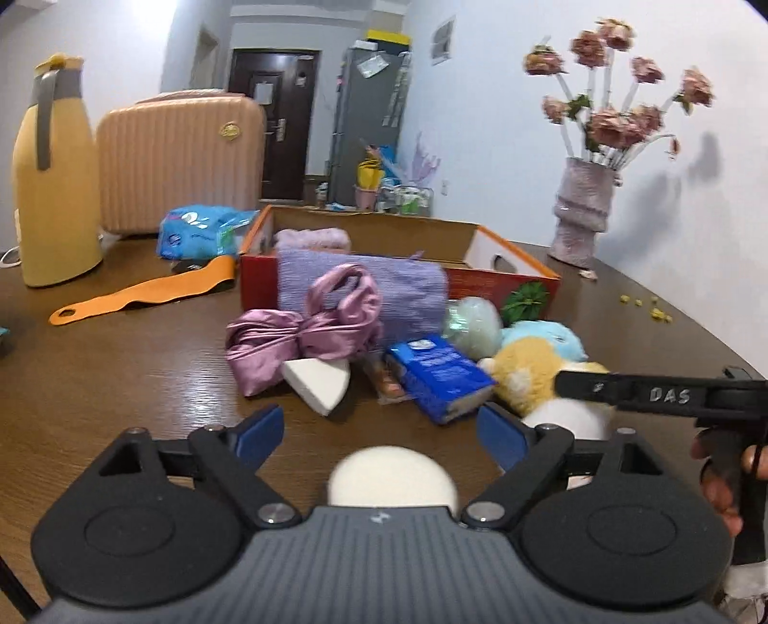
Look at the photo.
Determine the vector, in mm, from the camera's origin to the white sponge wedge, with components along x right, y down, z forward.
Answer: -42, 41, 225
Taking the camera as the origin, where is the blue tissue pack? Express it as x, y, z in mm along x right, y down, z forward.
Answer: 39, 39, 244
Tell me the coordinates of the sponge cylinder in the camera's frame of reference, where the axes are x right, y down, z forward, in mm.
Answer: 4, 73, 158
